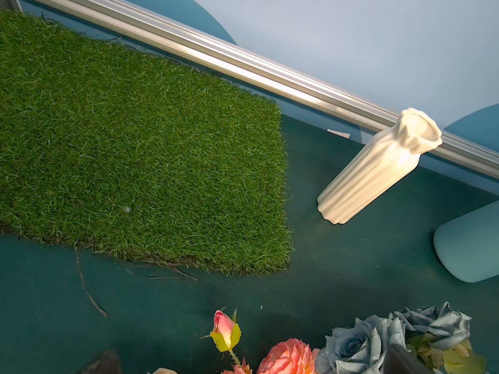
Q: x, y, z in cm of the white ribbed vase relative to the camera (x right, y down, z forward)?
A: (14.9, -4.1, 29.0)
